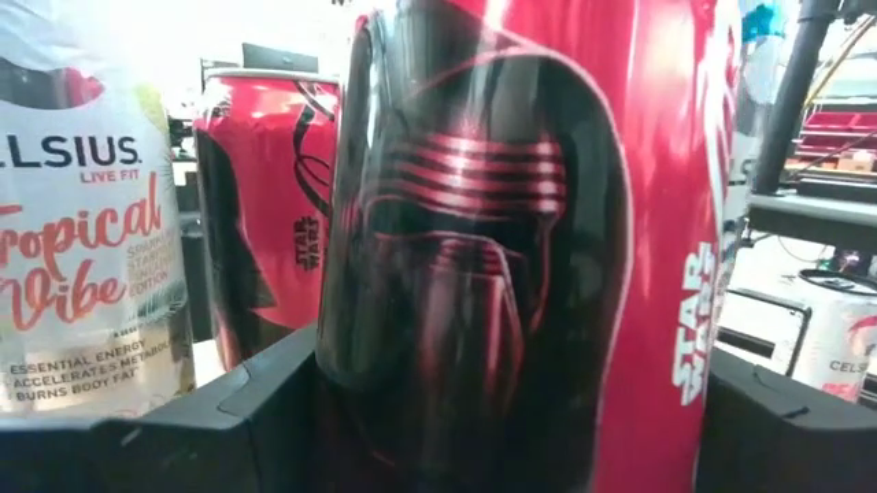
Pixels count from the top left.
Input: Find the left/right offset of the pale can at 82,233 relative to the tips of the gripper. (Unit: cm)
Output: left by 10.1
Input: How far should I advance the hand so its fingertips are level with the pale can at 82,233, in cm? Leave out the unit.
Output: 0.9
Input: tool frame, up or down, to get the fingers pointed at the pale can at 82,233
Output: up
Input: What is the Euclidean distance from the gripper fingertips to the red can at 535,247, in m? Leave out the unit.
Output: 0.058
